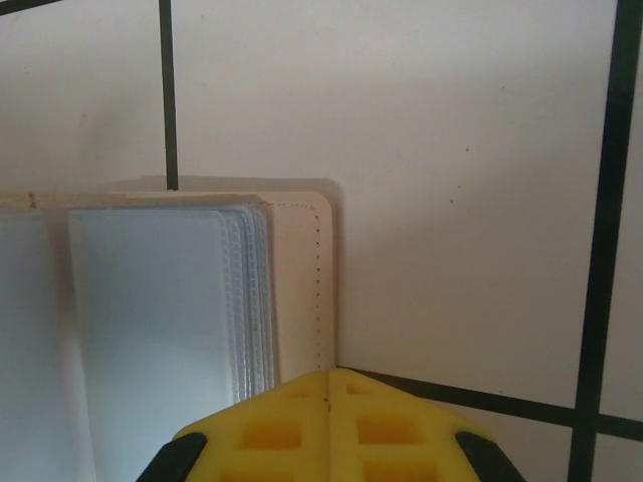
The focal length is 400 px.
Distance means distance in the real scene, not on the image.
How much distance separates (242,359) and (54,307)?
0.073 m

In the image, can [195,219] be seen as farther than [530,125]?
Yes

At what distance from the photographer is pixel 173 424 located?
10.8 centimetres

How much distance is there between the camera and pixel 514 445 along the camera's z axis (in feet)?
0.265

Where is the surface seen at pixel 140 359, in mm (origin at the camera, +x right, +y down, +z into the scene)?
(-50, 32, 109)

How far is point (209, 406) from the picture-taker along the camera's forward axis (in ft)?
0.331

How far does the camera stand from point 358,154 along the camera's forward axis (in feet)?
0.281

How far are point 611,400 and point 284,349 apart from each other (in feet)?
0.218

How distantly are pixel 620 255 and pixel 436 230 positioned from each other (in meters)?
0.032

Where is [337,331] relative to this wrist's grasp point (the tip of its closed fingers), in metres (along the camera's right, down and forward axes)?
(0.002, -0.014, 0.000)

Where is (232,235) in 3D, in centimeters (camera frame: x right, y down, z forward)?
(-2.0, -0.2, 8.9)

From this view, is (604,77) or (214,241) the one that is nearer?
(604,77)

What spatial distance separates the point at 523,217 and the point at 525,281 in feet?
0.041

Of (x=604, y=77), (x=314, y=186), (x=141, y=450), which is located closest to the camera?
(x=604, y=77)

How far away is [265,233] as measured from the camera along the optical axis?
0.298 feet

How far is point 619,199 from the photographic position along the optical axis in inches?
2.70

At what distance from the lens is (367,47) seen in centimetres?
8.2

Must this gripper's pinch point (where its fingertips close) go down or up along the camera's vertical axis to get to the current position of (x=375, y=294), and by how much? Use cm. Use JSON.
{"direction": "up", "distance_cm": 2.3}

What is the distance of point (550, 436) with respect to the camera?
7.8 cm

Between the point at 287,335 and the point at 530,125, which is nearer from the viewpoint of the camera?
the point at 530,125

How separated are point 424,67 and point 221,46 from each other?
0.049 metres

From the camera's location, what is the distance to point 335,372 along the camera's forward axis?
3.43 inches

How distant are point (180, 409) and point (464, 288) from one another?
3.13 inches

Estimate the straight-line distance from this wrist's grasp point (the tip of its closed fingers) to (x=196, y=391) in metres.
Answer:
0.035

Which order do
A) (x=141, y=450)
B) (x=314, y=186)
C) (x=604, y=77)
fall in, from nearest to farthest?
(x=604, y=77)
(x=314, y=186)
(x=141, y=450)

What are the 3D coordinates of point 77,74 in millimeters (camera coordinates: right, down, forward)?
(-71, -50, 115)

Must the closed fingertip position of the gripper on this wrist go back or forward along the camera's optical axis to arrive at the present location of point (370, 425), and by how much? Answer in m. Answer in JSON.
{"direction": "back", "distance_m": 0.022}
